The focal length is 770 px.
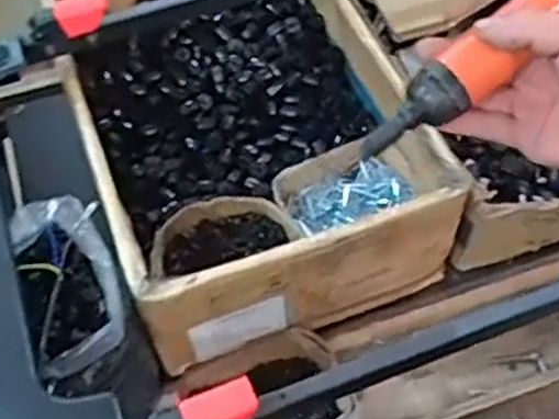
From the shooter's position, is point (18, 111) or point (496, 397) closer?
point (496, 397)

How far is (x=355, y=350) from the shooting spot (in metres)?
0.894

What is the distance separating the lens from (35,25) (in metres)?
0.832

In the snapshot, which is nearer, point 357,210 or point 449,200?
point 449,200

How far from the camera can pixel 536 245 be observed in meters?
0.880

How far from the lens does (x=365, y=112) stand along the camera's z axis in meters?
0.952

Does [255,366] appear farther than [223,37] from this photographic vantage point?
No

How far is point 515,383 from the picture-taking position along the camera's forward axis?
860 millimetres

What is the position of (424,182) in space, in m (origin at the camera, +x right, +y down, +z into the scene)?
(0.160, -0.030, 0.856)

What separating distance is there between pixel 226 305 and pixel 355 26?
1.258ft

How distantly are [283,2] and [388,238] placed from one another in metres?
0.438

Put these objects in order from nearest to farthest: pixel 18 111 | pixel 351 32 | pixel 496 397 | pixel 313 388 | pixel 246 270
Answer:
pixel 313 388 → pixel 246 270 → pixel 496 397 → pixel 351 32 → pixel 18 111

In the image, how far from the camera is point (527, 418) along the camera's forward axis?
1.448 m

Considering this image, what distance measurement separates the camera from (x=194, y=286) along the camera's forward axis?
2.357 ft

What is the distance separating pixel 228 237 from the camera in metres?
0.886

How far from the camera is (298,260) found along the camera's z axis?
754 millimetres

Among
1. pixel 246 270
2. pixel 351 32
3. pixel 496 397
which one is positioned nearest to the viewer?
pixel 246 270

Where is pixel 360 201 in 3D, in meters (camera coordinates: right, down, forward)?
(0.096, -0.010, 0.919)

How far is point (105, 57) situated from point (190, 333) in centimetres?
44.0

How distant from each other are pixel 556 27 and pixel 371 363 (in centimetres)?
29.4

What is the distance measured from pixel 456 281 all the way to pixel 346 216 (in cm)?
15.0

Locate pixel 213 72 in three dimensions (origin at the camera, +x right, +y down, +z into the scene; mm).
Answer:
(-87, -181, 1018)

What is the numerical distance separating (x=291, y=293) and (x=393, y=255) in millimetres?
111
